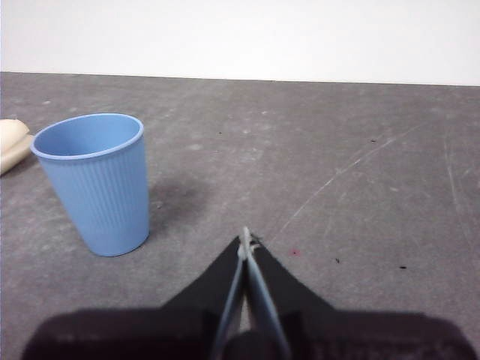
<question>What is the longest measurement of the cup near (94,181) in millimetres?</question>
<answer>128 mm</answer>
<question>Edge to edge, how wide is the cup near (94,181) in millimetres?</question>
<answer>73 mm</answer>
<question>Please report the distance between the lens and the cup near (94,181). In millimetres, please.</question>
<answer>250 mm</answer>
